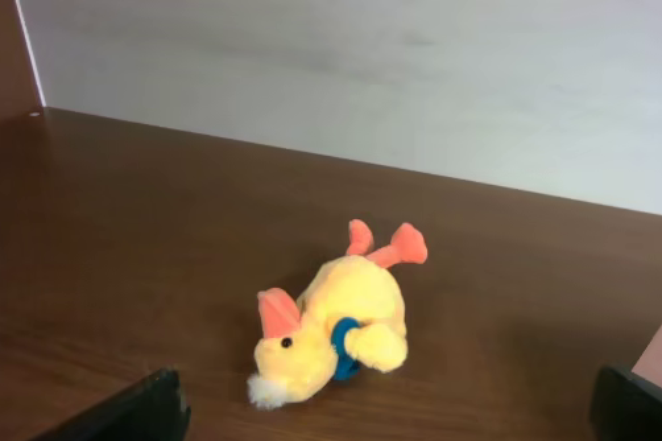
[request] Give me the fingertip distance to the yellow plush duck. (Unit: cm)
[reply] 17.9 cm.
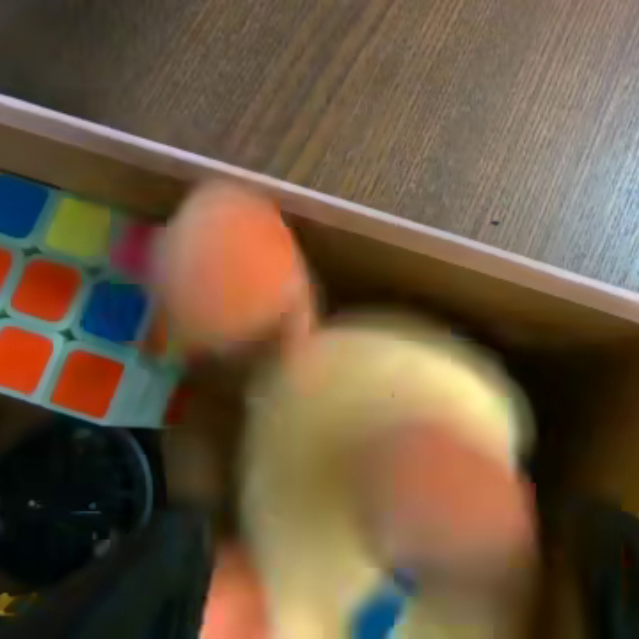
[request] Give me the fingertip distance to the colour cube. (Unit: cm)
[reply] 11.1 cm.
